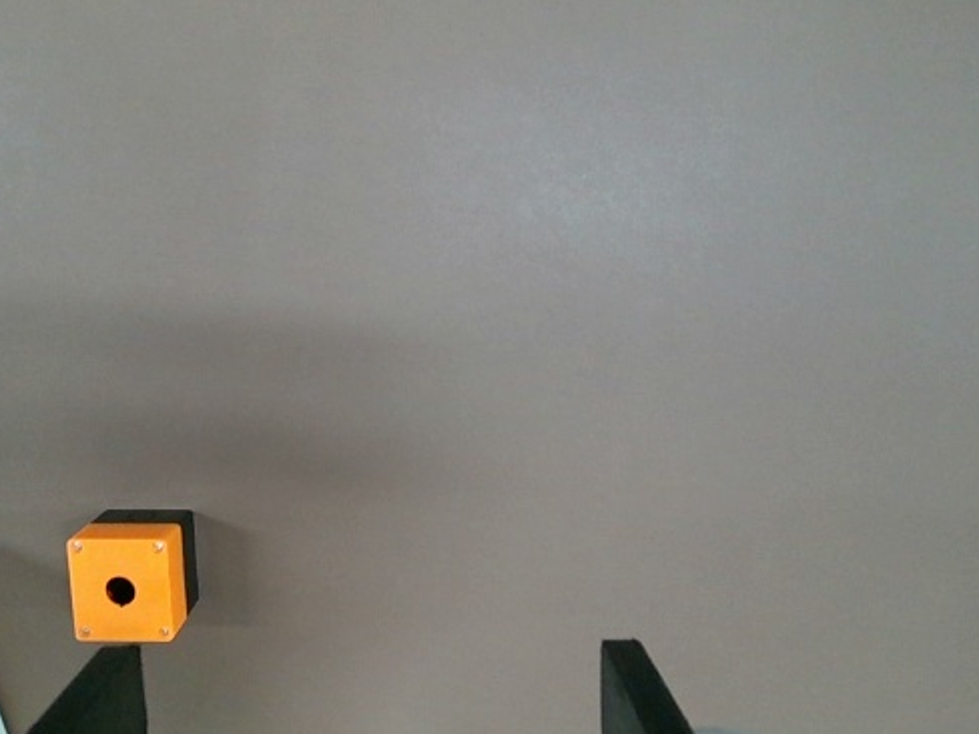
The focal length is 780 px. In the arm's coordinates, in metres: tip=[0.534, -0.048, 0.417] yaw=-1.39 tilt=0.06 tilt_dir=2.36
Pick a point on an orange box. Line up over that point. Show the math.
Orange box: at (131, 558)
Going straight down, the gripper lands at: (430, 367)
Error right in the picture ≈ -0.210 m
Error up in the picture ≈ -0.127 m
Picture right, in the arm's axes = (cos(yaw), sin(yaw)) = (cos(-1.39), sin(-1.39)) = (0.180, -0.984)
Picture up, in the arm's axes = (-sin(yaw), cos(yaw)) = (0.984, 0.180)
Move = error right * picture right + error up * picture up = -0.210 * (0.180, -0.984) + (-0.127) * (0.984, 0.180) = (-0.163, 0.184) m
Goal = tip + move = (0.534, -0.048) + (-0.163, 0.184) = (0.371, 0.136) m
Distance to move = sqrt((-0.163)^2 + 0.184^2) = 0.246 m
Lined up already (within 0.02 m)? 0.246 >= 0.02, so no
